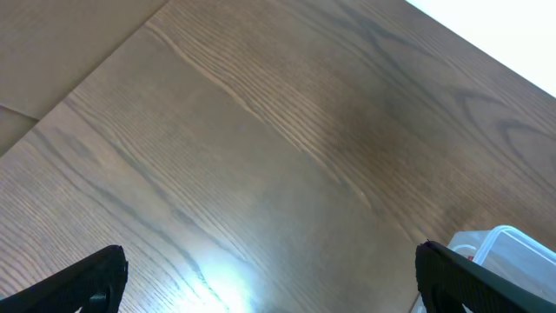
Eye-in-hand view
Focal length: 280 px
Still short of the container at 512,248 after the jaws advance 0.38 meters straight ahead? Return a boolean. False
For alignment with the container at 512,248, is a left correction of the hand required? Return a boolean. False
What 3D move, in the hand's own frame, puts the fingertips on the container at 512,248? Right by 0.305 meters / down by 0.196 meters / forward by 0.206 meters
